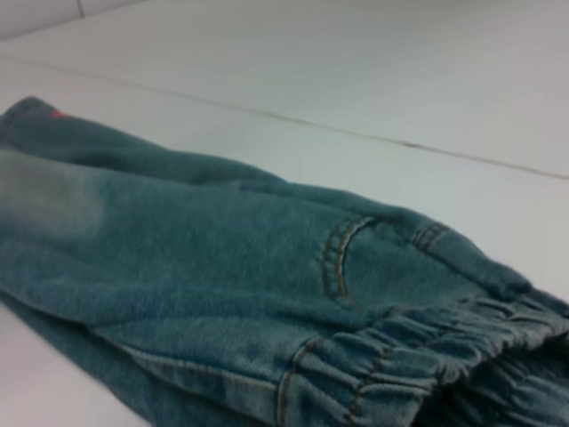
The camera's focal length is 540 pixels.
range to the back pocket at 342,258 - 276 millimetres
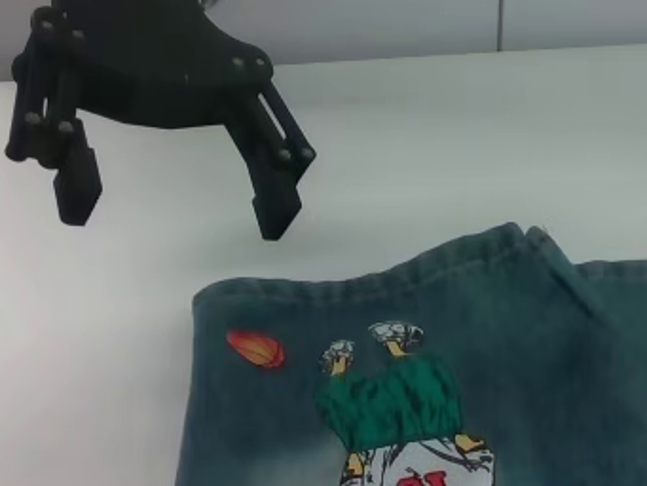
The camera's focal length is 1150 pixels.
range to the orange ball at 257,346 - 516 millimetres
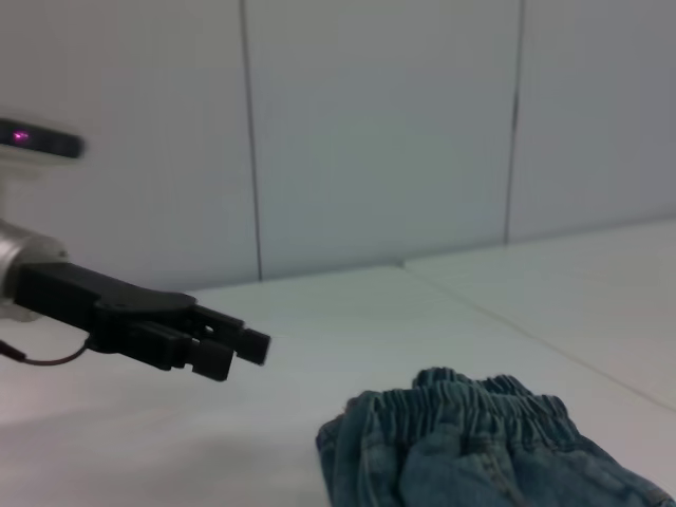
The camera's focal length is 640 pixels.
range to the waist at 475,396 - 386 millimetres
